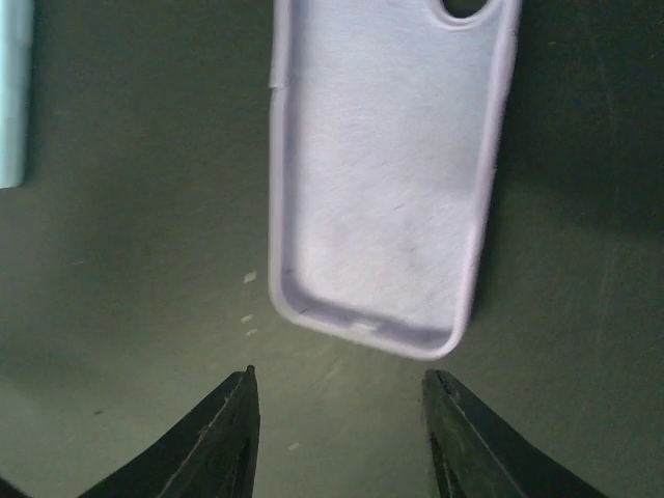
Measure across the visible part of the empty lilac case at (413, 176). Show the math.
Physical size ≈ 8.4 cm
Edges: (270, 169), (493, 181)
Size in pixels = √((493 − 270)² + (181 − 169)²) = 223 px
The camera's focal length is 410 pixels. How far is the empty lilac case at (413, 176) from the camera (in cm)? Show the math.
Distance from the camera = focal length × physical size ÷ size in pixels = 410 × 8.4 ÷ 223 = 15.4 cm
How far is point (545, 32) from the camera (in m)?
0.115
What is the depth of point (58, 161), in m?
0.222
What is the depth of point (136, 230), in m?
0.209
